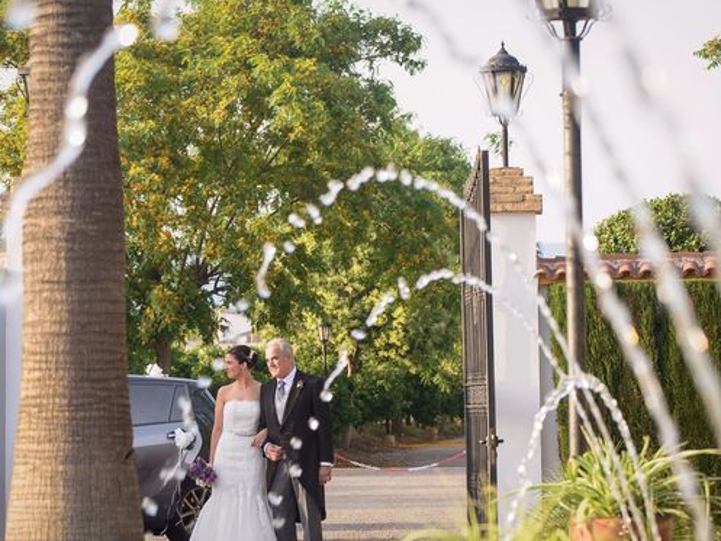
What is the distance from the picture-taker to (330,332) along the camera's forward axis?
123 ft

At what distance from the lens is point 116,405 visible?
23.4 feet

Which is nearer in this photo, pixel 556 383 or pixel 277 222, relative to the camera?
pixel 556 383

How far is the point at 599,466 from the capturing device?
6.44 meters

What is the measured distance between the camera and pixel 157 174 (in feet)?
83.6

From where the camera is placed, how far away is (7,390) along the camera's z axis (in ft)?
40.8

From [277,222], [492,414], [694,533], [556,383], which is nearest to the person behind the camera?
[694,533]

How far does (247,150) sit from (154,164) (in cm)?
169

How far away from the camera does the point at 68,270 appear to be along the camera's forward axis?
279 inches

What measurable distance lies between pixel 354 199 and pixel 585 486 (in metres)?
20.8

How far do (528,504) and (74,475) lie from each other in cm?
542

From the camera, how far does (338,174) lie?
26428 millimetres

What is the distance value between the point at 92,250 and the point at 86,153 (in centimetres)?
47

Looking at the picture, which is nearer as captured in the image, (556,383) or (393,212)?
(556,383)

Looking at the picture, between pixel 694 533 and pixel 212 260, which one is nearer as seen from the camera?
pixel 694 533

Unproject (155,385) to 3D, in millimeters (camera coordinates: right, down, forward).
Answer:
(-1973, 1105, 14195)

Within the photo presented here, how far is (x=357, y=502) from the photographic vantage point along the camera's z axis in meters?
20.7

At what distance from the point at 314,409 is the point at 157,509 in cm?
365

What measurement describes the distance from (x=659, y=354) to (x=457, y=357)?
29019mm

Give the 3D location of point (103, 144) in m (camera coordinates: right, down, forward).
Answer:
(-1.25, -0.62, 7.20)

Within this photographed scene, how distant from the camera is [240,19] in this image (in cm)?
2690

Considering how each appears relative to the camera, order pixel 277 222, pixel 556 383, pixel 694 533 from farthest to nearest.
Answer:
pixel 277 222 → pixel 556 383 → pixel 694 533

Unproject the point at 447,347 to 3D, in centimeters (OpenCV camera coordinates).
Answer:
(238, 210, 4023)
